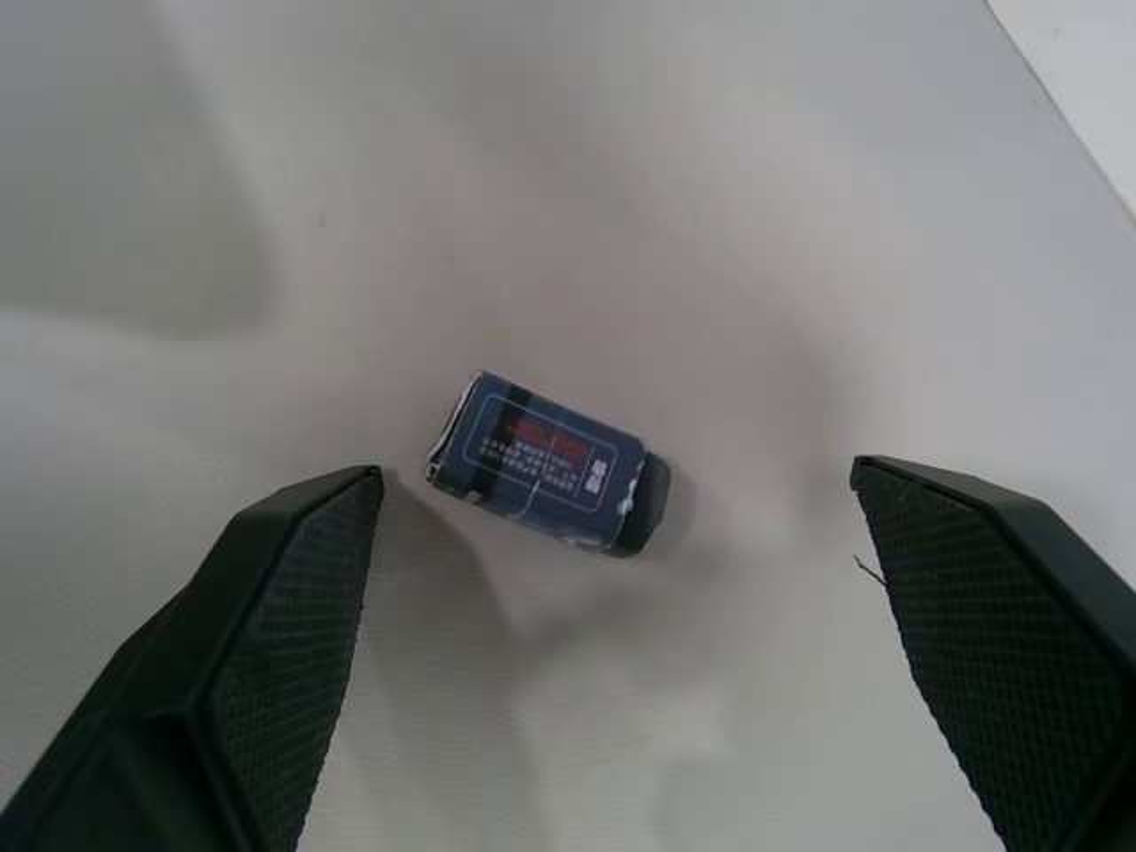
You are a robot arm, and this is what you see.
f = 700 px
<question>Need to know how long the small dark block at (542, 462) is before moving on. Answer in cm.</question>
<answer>3.5</answer>
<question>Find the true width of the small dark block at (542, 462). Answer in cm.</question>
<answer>1.8</answer>
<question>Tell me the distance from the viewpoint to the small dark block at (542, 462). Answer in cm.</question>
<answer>10.1</answer>
